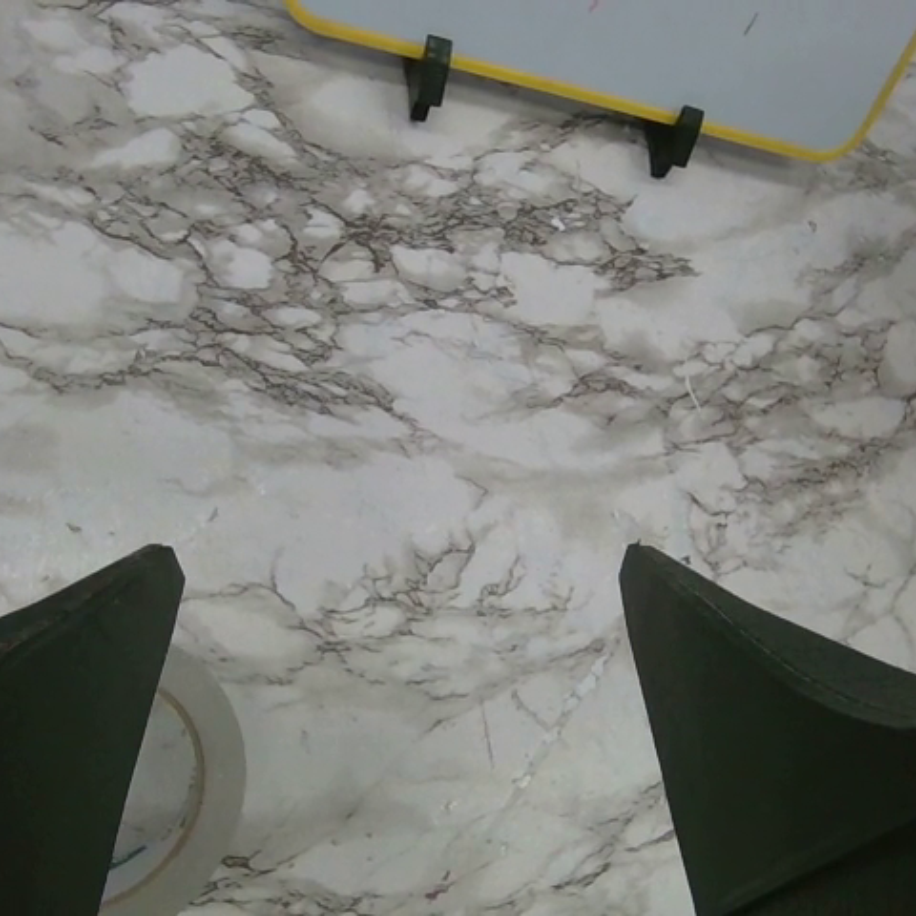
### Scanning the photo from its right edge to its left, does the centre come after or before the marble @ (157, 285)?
Before

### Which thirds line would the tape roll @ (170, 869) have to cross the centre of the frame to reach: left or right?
Right

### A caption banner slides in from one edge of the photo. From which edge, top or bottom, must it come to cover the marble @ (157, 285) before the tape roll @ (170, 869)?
Top

